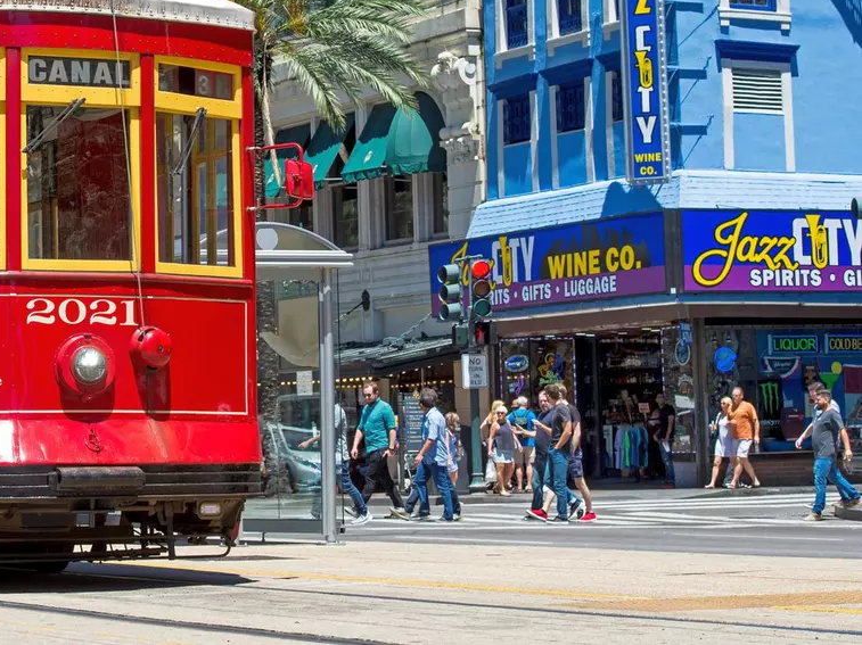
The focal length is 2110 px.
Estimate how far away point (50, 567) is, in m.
14.664
